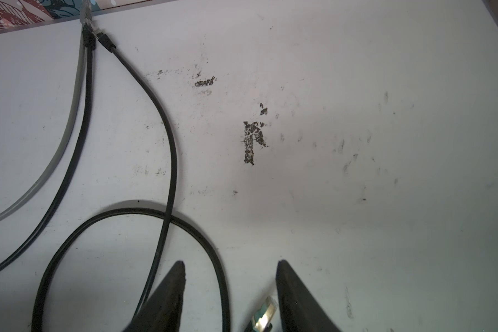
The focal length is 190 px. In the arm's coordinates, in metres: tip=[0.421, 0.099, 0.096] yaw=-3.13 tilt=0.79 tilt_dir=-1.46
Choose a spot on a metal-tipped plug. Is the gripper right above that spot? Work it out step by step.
Metal-tipped plug: at (264, 316)
Spot straight below the gripper: (239, 250)
Gap right in the image: about 0.019 m
Gap up in the image: about -0.044 m
Image right, in the arm's axes = (cos(yaw), sin(yaw)) = (cos(-3.13), sin(-3.13)) = (-1.000, -0.012)
Image up, in the arm's axes = (-sin(yaw), cos(yaw)) = (0.012, -1.000)
Move = gap right * image right + gap up * image up = 0.019 * (-1.000, -0.012) + (-0.044) * (0.012, -1.000) = (-0.020, 0.044) m
Goal = tip + move = (0.421, 0.099) + (-0.020, 0.044) = (0.401, 0.143) m
Distance to move = sqrt((-0.020)^2 + 0.044^2) = 0.048 m
Lined up (within 0.02 m)? 0.048 >= 0.02, so no
